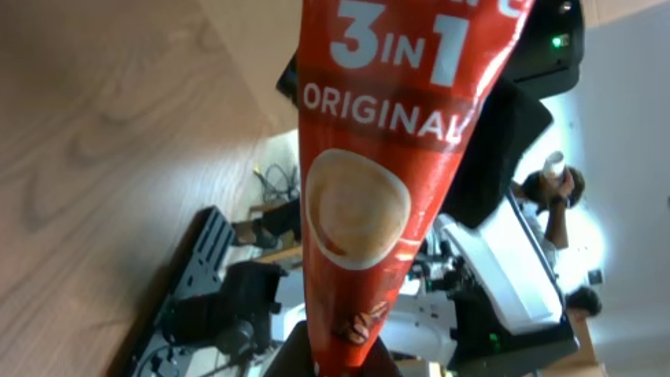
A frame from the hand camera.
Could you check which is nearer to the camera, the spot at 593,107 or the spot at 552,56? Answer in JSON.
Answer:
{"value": "spot at 552,56"}
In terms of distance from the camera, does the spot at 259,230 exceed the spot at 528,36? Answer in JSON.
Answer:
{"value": true}
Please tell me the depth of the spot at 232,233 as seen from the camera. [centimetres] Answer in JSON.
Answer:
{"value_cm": 71.7}
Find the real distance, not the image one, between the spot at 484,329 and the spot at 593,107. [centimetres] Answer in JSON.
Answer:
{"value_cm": 377.7}
